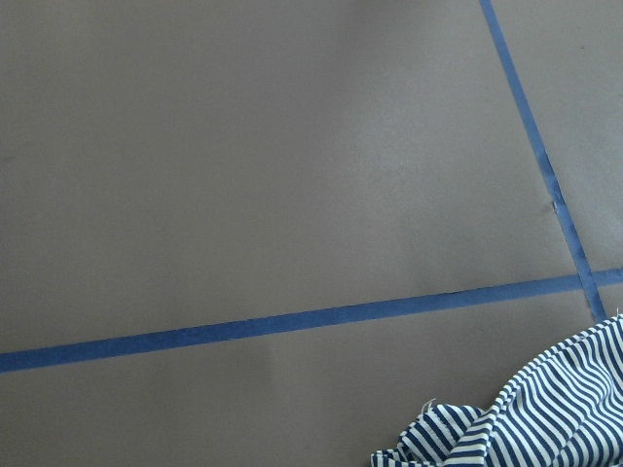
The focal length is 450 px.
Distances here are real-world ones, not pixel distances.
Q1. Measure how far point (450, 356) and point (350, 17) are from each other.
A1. 0.256 metres

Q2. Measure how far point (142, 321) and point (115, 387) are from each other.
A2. 0.037 metres

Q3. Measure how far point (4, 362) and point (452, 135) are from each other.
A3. 0.308 metres

